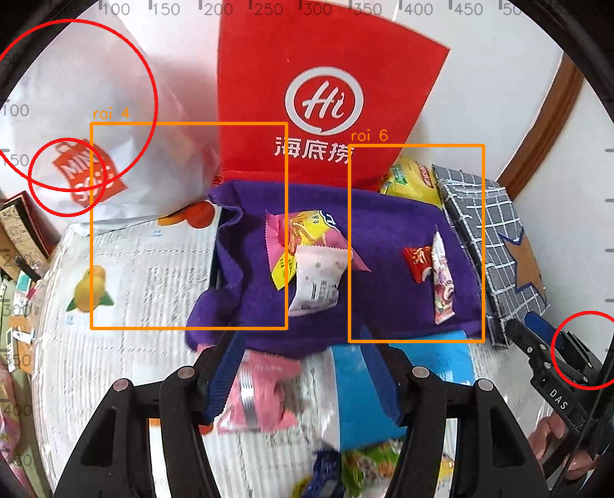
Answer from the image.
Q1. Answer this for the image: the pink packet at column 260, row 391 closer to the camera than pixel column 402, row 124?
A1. Yes

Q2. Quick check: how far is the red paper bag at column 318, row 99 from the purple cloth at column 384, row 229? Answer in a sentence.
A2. From the red paper bag at column 318, row 99 to the purple cloth at column 384, row 229 it is 20.0 centimeters.

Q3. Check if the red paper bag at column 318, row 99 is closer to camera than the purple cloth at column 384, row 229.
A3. Yes

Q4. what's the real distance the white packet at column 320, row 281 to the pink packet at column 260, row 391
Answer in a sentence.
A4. The white packet at column 320, row 281 and the pink packet at column 260, row 391 sit about 10.8 centimeters from each other.

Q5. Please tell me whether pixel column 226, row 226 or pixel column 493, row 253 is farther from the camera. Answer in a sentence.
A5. Of the two, pixel column 226, row 226 and pixel column 493, row 253, the farther is pixel column 493, row 253.

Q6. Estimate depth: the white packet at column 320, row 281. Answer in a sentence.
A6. Looking through the camera, the white packet at column 320, row 281 is about 21.1 centimeters away.

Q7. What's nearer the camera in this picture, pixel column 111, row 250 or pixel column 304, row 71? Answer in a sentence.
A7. Weighing pixel column 111, row 250 against pixel column 304, row 71 for camera distance, the nearer is pixel column 304, row 71.

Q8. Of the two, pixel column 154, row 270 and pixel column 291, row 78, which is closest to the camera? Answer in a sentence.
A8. Of pixel column 154, row 270 and pixel column 291, row 78, the lower depth value goes to pixel column 291, row 78.

